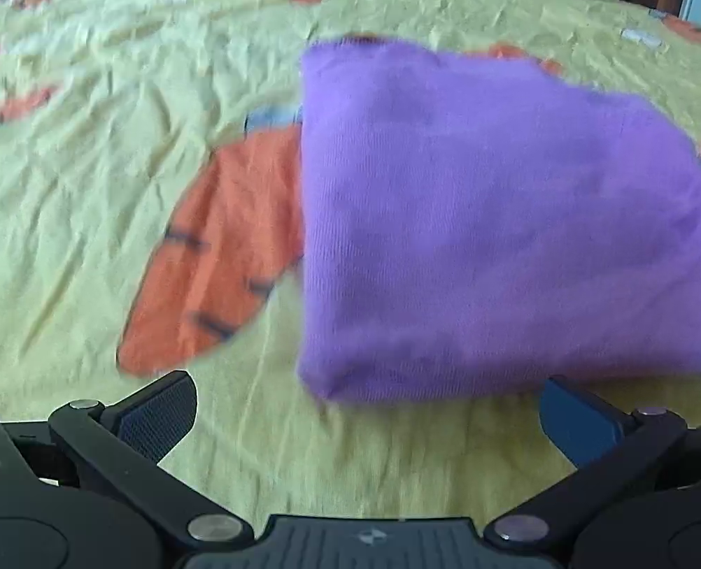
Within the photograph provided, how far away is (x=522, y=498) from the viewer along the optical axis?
0.553 ft

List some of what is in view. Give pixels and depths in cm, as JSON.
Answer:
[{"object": "yellow bedsheet", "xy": [26, 205], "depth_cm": 27.4}, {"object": "purple knit garment", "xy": [504, 220], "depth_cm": 23.2}]

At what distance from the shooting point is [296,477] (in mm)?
176

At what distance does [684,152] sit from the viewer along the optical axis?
0.267 meters

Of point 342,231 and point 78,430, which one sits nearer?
point 78,430

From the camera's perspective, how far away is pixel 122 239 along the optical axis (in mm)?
257

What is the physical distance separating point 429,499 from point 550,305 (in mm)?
95

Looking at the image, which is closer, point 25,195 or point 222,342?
point 222,342

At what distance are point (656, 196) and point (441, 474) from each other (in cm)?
19.1

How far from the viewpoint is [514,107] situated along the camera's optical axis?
11.65 inches

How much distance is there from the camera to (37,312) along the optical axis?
22.1cm

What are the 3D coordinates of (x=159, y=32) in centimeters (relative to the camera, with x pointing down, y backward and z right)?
(-25.3, -46.1, -19.8)

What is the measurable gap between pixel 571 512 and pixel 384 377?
0.120 meters

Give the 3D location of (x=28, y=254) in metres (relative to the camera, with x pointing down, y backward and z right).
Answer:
(-0.014, -0.246, -0.177)

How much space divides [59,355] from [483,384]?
180 millimetres

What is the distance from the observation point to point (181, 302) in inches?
9.05

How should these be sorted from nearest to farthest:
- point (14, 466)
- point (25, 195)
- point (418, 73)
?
point (14, 466) < point (25, 195) < point (418, 73)

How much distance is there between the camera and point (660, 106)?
38.9cm
